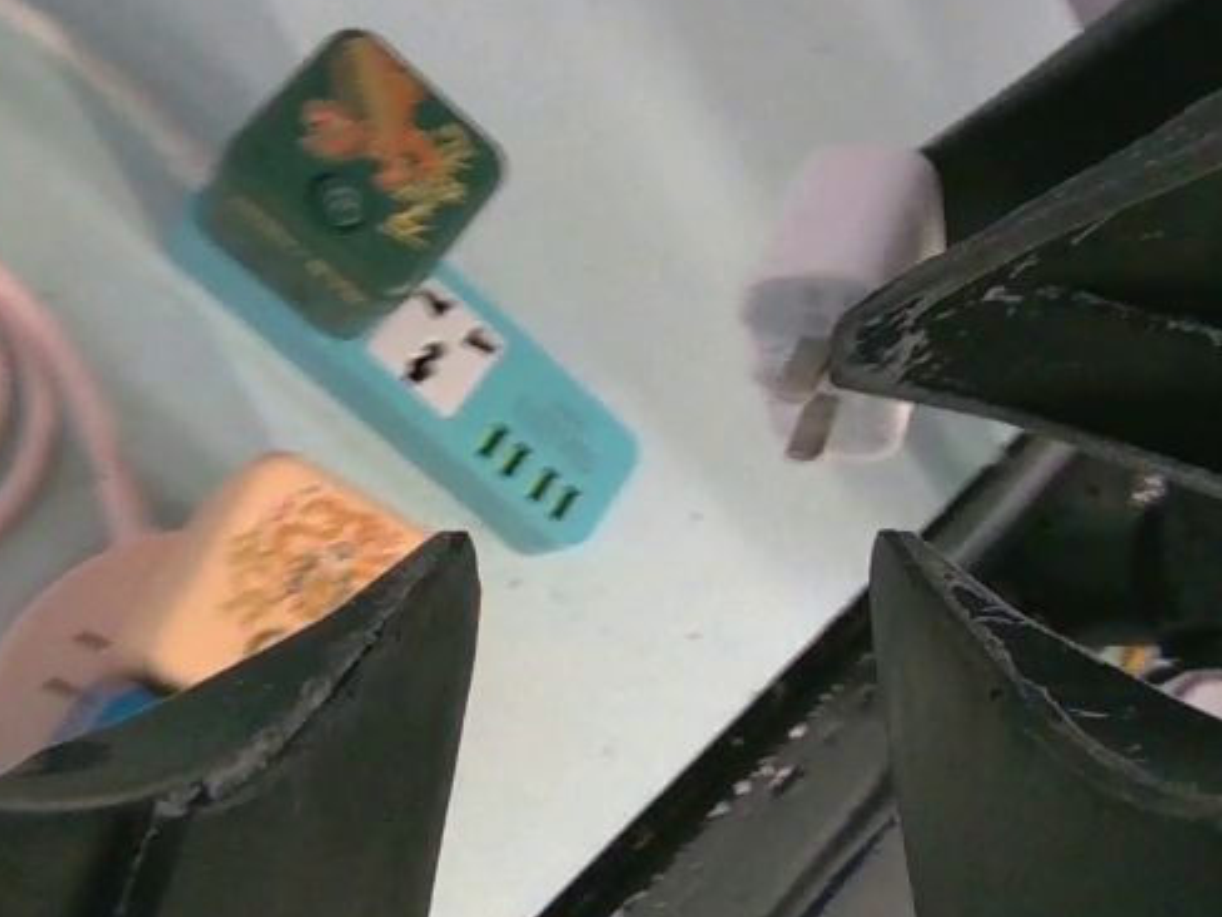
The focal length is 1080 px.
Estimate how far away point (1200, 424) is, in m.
0.167
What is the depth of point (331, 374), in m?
0.330
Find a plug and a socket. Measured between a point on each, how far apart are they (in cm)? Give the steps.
Plug: at (857, 234), depth ≈ 17.8 cm
Socket: at (444, 377), depth ≈ 33.6 cm
Offset across the image ≈ 10.6 cm
Depth offset = 33.6 − 17.8 = 15.8 cm
Straight-line distance = √(offset across the image² + depth offset²) = √(10.6² + 15.8²) = 19.0 cm
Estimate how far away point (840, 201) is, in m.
0.187
